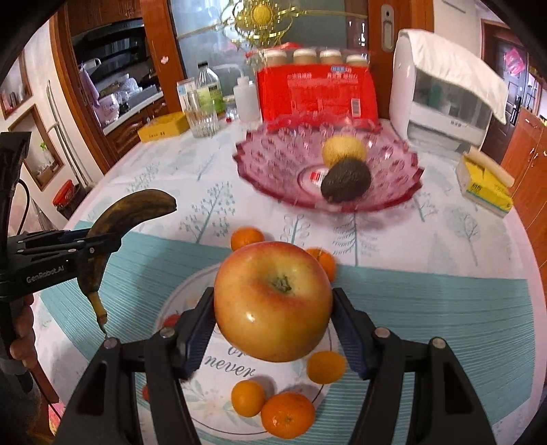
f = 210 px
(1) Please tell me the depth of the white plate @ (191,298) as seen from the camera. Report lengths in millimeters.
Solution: 225 mm, roughly.
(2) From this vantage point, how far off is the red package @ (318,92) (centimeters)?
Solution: Its depth is about 37.6 cm.
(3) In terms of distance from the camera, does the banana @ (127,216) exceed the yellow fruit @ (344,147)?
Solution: no
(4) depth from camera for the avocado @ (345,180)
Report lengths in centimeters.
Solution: Approximately 25.8 cm.
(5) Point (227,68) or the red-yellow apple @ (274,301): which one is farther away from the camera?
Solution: Point (227,68) sits farther back.
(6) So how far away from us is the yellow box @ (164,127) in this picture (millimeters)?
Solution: That's 513 mm.
